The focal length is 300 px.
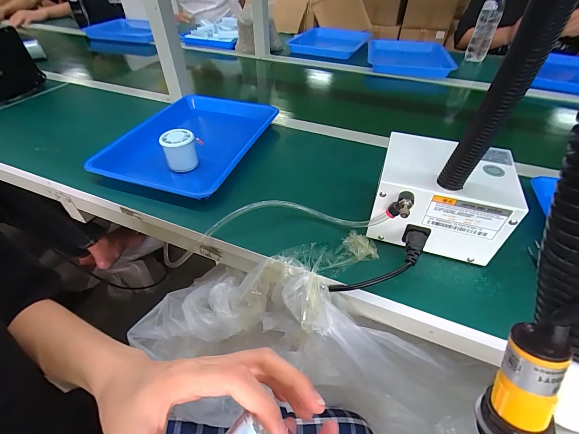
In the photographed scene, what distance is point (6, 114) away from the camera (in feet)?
2.410

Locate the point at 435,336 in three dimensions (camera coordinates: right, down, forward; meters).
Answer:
(0.182, 0.149, 0.369)

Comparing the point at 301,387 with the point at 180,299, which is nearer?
the point at 301,387

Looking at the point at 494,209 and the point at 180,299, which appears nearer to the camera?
the point at 494,209

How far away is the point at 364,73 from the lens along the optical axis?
3.092 ft

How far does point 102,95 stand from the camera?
0.826 m

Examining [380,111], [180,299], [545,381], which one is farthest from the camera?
[380,111]

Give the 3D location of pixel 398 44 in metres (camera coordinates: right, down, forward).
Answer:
(0.394, -0.621, 1.064)

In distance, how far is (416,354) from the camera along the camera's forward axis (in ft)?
1.232

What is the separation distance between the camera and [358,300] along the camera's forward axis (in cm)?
38.0

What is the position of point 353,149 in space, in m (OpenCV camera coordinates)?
(0.129, -0.135, 0.596)

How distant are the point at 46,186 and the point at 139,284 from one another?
69.9cm

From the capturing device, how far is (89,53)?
164.1 centimetres

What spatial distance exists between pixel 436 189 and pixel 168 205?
1.283 feet

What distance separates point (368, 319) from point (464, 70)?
1085mm

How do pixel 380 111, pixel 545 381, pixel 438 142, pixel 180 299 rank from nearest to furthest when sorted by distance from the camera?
pixel 545 381
pixel 438 142
pixel 180 299
pixel 380 111

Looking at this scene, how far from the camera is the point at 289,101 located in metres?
1.090

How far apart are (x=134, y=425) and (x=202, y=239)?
11.08 inches

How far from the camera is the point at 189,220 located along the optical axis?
1.482ft

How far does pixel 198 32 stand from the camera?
1.174m

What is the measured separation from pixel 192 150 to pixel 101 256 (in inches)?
32.90

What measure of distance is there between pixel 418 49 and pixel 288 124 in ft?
2.380

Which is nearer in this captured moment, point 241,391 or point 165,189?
point 241,391
